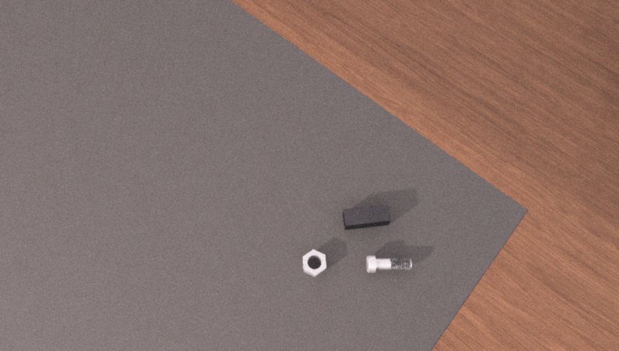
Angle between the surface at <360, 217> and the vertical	90°
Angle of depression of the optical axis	67°
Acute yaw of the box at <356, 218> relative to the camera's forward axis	81°
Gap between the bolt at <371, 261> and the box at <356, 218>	4cm
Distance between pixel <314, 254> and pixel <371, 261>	8cm
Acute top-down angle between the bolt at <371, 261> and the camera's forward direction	88°
